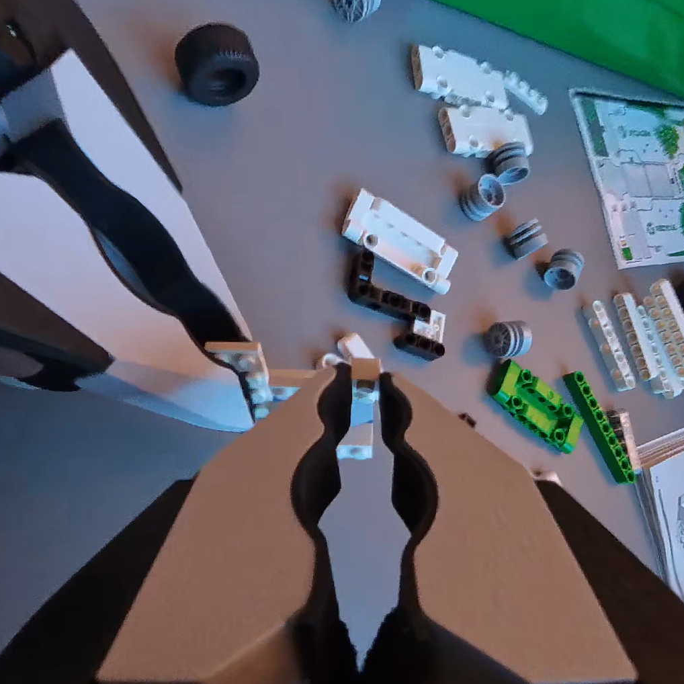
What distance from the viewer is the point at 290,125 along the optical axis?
0.260 meters

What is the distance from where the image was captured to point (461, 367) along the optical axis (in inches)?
10.43

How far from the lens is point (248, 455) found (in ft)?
0.330

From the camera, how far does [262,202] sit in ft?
0.794

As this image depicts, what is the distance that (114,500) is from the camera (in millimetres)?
182

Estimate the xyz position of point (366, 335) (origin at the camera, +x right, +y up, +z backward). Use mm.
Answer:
(12, 1, -246)

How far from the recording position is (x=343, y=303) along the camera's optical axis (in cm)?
24.5

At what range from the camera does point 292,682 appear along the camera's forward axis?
65 millimetres

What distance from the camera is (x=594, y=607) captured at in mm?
66

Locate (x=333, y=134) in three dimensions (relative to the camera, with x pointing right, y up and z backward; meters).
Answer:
(-0.003, 0.091, -0.269)

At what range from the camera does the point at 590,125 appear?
14.33 inches

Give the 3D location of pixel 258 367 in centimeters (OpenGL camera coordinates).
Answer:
(-2.4, -0.9, -16.4)
